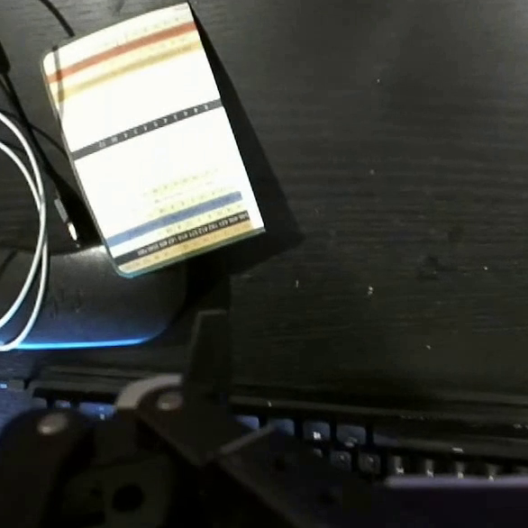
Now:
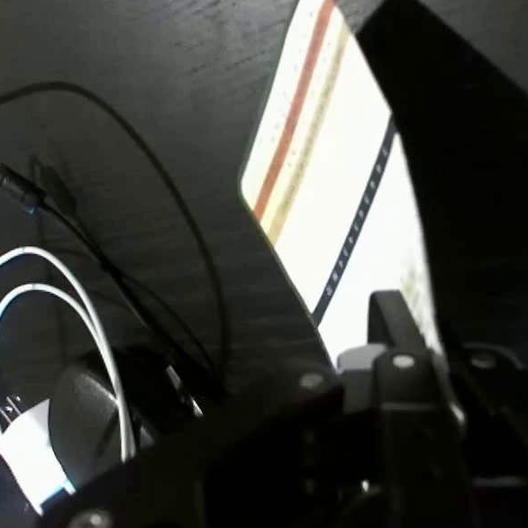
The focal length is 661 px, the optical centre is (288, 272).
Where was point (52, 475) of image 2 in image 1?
out of view
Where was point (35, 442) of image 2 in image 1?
out of view
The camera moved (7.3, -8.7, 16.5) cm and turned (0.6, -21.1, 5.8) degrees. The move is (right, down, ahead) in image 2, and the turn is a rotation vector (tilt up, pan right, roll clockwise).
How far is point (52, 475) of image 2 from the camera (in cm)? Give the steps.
Match in image 1: out of view, so can't triangulate
Estimated depth ≈ 35.9 cm
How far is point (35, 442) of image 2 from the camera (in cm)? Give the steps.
Match in image 1: out of view, so can't triangulate
Estimated depth ≈ 36.3 cm
